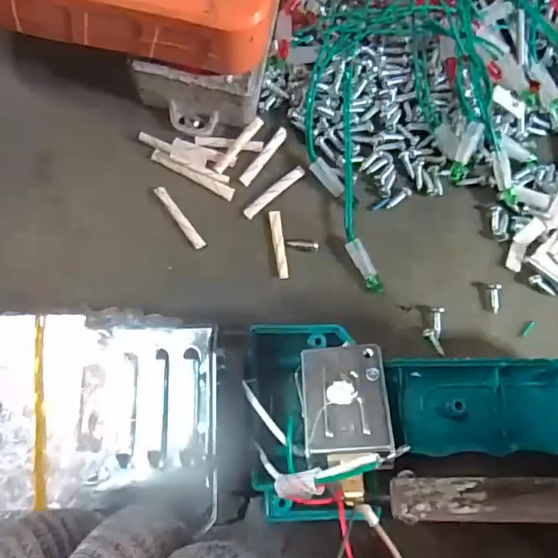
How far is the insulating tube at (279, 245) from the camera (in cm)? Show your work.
Edge pixels: (273, 210), (284, 279)
Physical size: about 3.0 cm
Size in pixels = sqrt((284 - 273)^2 + (279 - 210)^2) = 70 px
Focal length: about 510 px
Depth = focal length * physical size / size in pixels = 510 * 3.0 / 70 = 21.9 cm
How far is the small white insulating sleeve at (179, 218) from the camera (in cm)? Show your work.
Edge pixels: (156, 187), (202, 248)
Physical size: about 3.2 cm
Size in pixels = sqrt((202 - 156)^2 + (248 - 187)^2) = 76 px
Depth = focal length * physical size / size in pixels = 510 * 3.2 / 76 = 21.5 cm
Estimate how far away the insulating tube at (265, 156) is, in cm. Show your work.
Edge pixels: (286, 129), (242, 183)
Physical size: about 3.0 cm
Size in pixels = sqrt((286 - 242)^2 + (183 - 129)^2) = 70 px
Depth = focal length * physical size / size in pixels = 510 * 3.0 / 70 = 21.9 cm
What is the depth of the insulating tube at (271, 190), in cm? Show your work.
Edge pixels: (244, 216), (302, 168)
Physical size: about 3.3 cm
Size in pixels = sqrt((302 - 244)^2 + (216 - 168)^2) = 75 px
Depth = focal length * physical size / size in pixels = 510 * 3.3 / 75 = 22.4 cm
